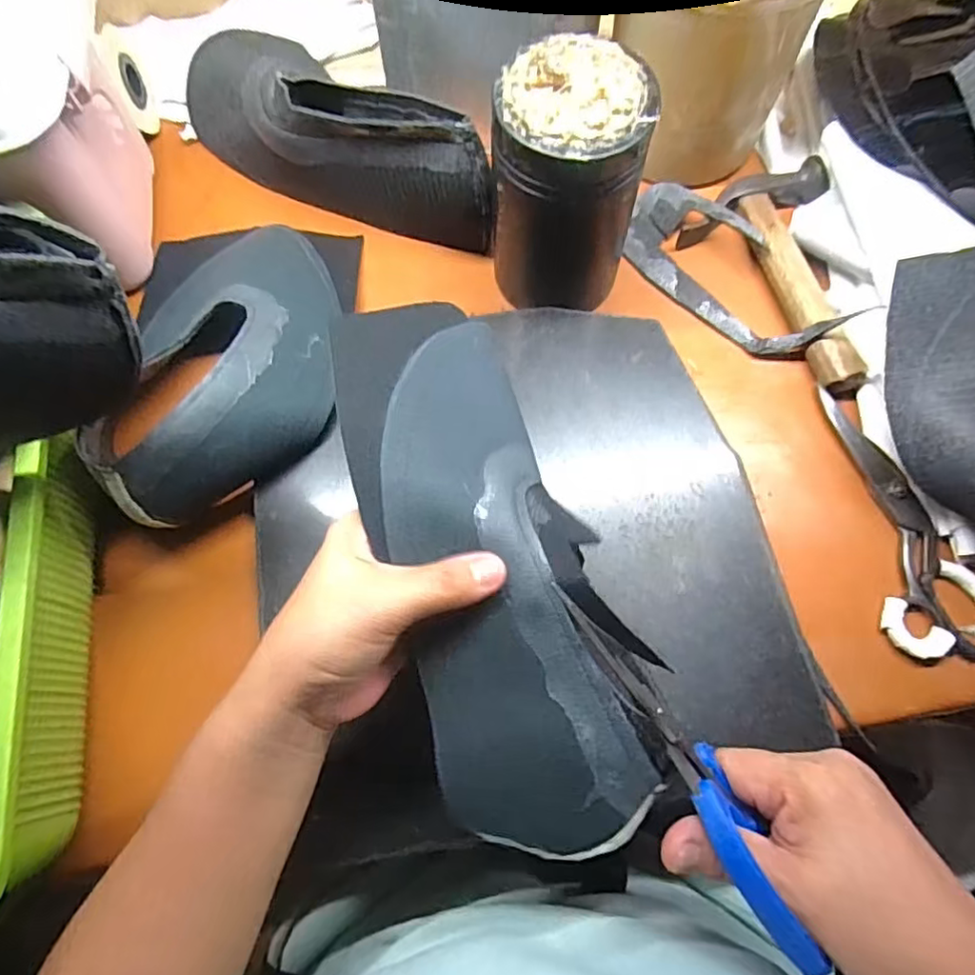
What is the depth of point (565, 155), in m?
0.347
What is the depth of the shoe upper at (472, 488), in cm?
29.2
